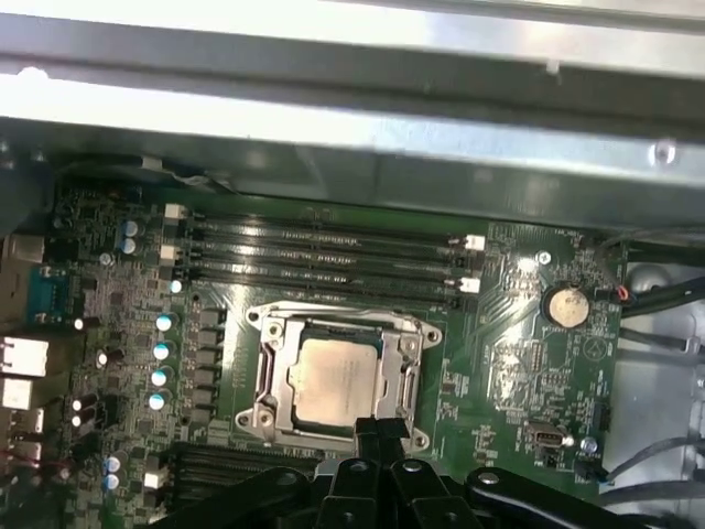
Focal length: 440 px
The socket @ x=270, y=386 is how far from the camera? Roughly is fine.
Its depth is about 23 cm.
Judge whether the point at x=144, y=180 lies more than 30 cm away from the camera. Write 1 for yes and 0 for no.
0
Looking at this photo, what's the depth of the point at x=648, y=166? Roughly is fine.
8 cm or so.
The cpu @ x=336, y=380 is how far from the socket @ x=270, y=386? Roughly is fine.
I get 4 cm.
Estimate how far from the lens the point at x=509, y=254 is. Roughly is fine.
23 cm.
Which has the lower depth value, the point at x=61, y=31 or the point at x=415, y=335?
The point at x=61, y=31 is nearer the lens.
